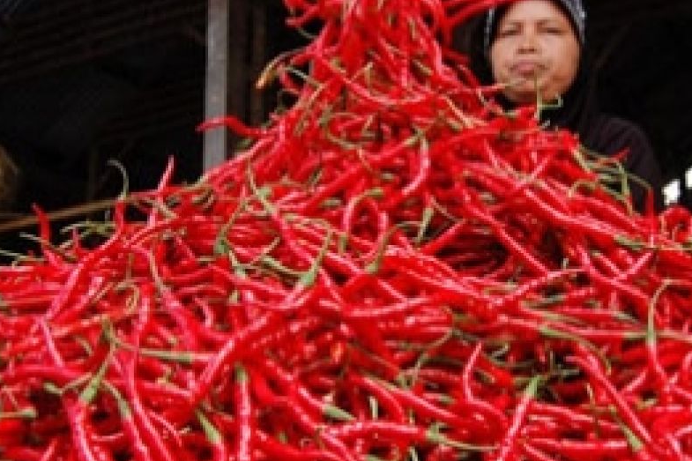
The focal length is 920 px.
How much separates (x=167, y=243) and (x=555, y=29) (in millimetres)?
1322

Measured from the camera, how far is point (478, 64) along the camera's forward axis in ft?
9.62

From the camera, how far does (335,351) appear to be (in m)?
1.32

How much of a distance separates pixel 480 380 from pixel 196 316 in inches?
17.7

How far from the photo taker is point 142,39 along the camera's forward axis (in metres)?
6.58

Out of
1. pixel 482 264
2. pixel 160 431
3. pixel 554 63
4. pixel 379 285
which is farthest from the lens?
pixel 554 63

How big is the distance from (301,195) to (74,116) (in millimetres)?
7646

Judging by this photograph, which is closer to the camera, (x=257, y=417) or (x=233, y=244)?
(x=257, y=417)

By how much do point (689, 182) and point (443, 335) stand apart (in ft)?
50.7

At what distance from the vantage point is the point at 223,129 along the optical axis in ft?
11.8

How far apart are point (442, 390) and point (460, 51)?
368 cm

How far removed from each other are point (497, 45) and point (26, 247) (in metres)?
7.10

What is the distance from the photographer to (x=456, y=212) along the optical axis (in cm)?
167

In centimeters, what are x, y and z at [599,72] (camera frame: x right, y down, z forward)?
(259, -161, 943)

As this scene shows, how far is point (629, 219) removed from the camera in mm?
1645

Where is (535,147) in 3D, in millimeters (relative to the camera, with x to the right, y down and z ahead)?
(363, -159, 1767)

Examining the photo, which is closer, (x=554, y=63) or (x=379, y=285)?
(x=379, y=285)

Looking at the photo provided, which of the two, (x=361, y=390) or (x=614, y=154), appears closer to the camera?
(x=361, y=390)

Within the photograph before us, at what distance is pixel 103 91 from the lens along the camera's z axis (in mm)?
8711

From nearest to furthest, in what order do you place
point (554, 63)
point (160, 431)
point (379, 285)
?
point (160, 431)
point (379, 285)
point (554, 63)

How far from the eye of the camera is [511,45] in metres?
2.46

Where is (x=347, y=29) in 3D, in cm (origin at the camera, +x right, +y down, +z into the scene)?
(0, -42, 195)

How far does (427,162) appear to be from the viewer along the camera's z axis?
1660 mm
